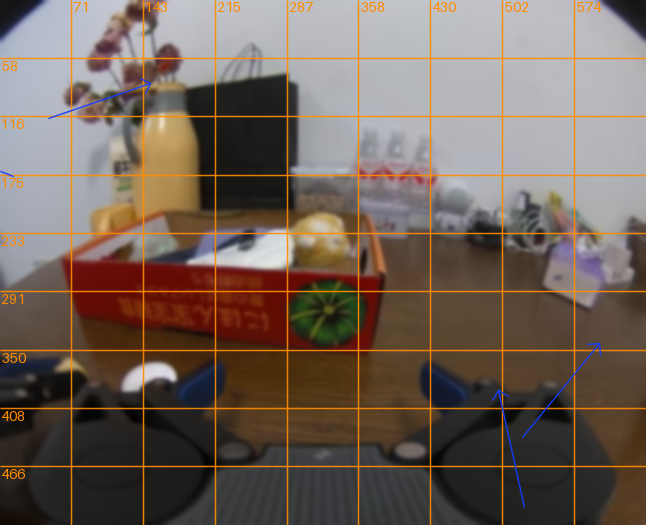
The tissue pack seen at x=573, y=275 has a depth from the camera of 13 inches.
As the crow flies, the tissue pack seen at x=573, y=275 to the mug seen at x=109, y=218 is 31 inches.
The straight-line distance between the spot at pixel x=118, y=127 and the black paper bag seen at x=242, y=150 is 19 inches.
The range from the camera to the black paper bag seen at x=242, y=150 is 22 inches.
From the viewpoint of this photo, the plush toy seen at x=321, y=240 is 11 inches away.
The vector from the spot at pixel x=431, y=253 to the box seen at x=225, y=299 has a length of 15 inches.
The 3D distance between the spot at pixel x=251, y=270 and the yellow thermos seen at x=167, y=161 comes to 15 inches.
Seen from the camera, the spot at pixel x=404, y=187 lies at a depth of 24 inches.
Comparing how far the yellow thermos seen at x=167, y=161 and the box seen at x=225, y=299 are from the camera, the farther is the yellow thermos.
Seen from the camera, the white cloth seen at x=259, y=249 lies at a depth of 10 inches.
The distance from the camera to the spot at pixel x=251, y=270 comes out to 8 inches.
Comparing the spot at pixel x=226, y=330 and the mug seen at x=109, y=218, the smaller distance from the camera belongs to the spot at pixel x=226, y=330.
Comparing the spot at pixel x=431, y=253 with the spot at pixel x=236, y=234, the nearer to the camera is the spot at pixel x=236, y=234.
